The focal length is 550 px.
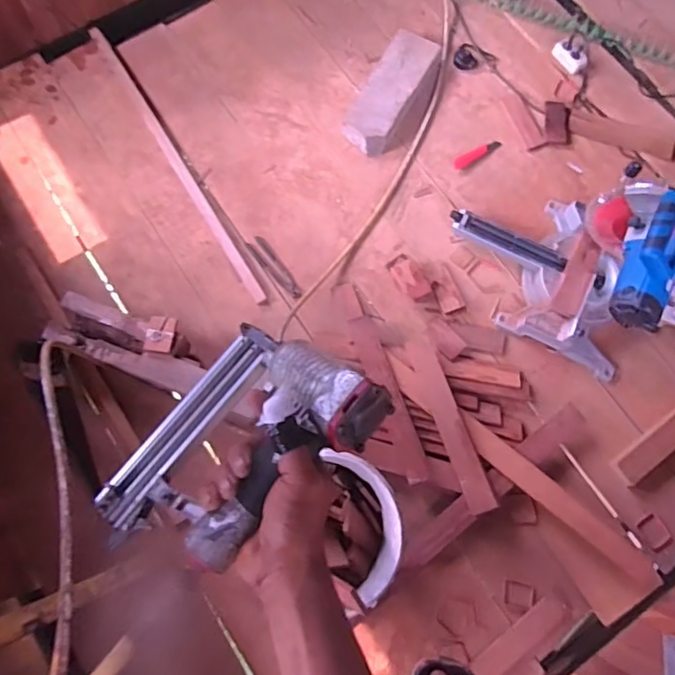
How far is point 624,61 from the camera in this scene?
175.8 cm

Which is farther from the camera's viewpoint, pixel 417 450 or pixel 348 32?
pixel 348 32

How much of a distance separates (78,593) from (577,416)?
1290mm

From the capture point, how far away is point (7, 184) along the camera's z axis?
1.617 metres

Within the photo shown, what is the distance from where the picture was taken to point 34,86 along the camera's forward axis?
171.7 centimetres

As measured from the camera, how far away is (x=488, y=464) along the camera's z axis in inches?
55.53

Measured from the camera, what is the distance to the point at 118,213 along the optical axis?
1615 millimetres

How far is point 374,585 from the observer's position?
107.1 centimetres

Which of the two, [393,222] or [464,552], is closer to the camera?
[464,552]

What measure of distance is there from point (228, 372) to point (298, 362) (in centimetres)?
8.2

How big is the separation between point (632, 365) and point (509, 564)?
2.149 feet

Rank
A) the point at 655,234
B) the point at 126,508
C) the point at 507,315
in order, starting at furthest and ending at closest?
the point at 507,315 > the point at 655,234 > the point at 126,508

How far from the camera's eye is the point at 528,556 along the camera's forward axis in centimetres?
139.3

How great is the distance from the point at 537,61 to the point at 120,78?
131.3 centimetres

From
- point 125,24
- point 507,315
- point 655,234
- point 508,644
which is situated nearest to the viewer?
point 655,234

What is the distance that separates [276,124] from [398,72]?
1.314ft

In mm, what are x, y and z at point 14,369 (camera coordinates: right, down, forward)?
(-842, 84, 1424)

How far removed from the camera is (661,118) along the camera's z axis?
1698 mm

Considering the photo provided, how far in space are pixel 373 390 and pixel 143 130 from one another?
1559 mm

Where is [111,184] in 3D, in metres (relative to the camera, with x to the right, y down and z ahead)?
(-0.682, -0.460, 1.646)

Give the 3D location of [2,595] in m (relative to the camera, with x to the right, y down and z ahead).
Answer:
(-0.744, 0.573, 1.212)

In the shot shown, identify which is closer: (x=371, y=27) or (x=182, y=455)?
(x=182, y=455)

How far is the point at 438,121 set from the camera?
170.4 cm
